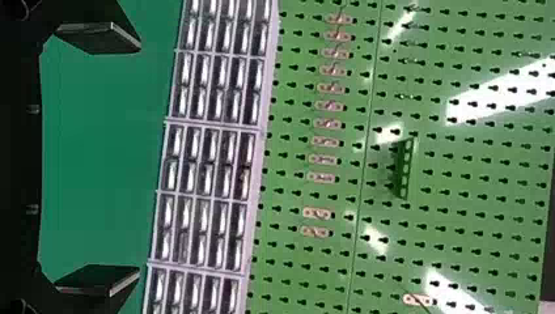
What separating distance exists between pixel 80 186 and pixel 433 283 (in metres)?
0.856

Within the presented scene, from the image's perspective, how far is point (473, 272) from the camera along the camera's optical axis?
748 mm

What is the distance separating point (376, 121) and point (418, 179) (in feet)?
0.645

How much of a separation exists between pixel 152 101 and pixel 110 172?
0.177 metres

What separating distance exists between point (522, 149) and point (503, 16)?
1.224ft

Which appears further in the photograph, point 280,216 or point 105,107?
point 280,216

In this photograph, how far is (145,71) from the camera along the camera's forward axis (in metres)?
0.549

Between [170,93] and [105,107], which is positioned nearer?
[105,107]

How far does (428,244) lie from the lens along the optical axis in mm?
758

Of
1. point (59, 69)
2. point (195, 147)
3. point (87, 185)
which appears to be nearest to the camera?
point (59, 69)

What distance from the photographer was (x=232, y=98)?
646mm

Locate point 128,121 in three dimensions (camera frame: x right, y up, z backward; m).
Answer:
(-0.274, 0.071, -0.515)

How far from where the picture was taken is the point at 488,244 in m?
0.748

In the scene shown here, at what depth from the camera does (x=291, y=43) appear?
0.759 m

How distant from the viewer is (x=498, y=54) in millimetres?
781

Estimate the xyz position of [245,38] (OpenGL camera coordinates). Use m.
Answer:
(-0.077, 0.278, -0.647)

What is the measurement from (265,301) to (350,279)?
241 mm

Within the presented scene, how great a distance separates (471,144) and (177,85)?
77.7 cm

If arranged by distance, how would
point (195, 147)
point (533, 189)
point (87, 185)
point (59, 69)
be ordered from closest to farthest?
point (59, 69) → point (87, 185) → point (195, 147) → point (533, 189)

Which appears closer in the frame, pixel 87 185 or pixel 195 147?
pixel 87 185

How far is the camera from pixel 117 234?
518 millimetres

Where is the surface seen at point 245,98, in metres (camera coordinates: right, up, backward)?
(-0.076, 0.138, -0.641)

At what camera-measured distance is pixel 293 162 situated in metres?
0.783
